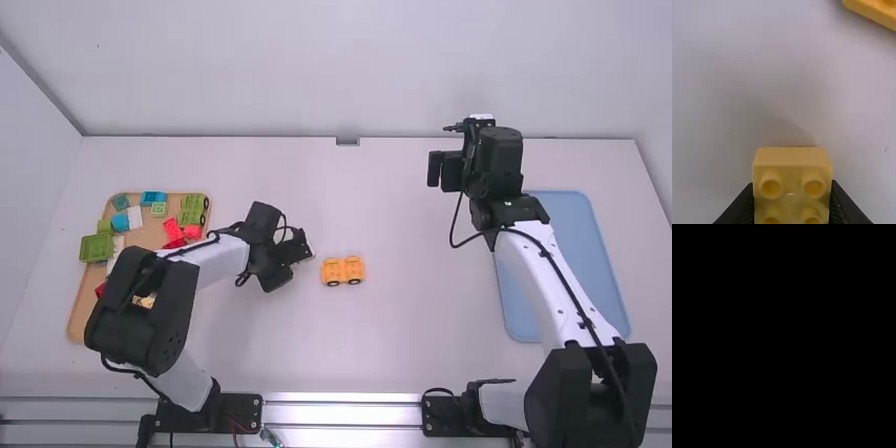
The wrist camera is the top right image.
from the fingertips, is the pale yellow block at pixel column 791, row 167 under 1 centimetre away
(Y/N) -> N
